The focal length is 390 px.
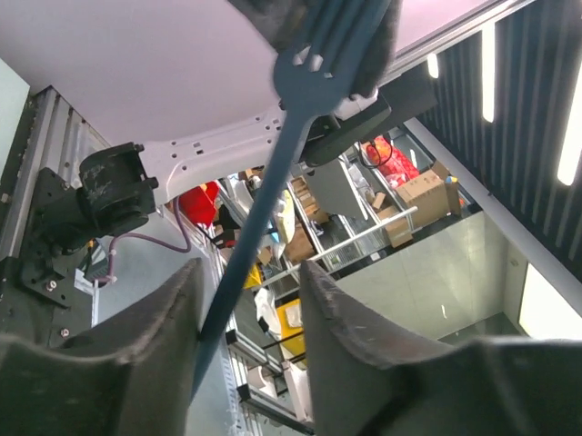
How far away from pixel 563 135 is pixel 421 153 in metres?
1.48

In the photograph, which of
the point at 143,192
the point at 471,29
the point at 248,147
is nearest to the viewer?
the point at 143,192

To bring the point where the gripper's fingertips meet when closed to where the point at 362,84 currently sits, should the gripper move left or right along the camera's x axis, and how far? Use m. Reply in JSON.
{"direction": "right", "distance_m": 0.033}

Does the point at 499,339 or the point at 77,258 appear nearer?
the point at 499,339

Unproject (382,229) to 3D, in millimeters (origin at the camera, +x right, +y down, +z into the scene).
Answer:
(1003, 128, 4452)

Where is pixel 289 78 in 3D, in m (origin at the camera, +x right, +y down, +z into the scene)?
(-0.001, -0.037, 0.103)

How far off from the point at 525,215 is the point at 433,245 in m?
0.98

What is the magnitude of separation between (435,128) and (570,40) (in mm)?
2114

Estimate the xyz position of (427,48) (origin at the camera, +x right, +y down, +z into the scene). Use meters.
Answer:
(0.254, -0.318, 0.754)

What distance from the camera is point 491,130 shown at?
13.816 feet

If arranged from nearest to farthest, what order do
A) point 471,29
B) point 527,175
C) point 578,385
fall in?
point 578,385
point 471,29
point 527,175

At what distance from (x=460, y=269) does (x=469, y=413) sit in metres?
5.05

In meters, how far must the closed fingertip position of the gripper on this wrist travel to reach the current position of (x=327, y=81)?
0.07

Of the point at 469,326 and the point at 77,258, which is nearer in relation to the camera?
the point at 77,258

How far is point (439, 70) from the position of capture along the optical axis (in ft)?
14.83

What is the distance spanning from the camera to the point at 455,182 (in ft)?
13.86

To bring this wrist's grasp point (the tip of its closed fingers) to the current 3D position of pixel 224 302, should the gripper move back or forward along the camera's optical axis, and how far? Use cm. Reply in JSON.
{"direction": "back", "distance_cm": 4.2}

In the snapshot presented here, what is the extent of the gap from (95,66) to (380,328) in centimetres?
71.3

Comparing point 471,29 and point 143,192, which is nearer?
point 143,192

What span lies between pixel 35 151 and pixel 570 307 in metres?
4.71

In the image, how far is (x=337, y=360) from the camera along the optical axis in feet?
0.25

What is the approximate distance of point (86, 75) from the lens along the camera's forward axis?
0.64 m

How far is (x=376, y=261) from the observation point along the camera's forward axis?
14.953 feet

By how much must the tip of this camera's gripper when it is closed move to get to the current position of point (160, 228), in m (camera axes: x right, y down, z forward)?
(-0.252, 0.003, 0.628)

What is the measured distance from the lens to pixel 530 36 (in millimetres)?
3279

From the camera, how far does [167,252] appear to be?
2.484ft

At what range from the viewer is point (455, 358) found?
39 millimetres
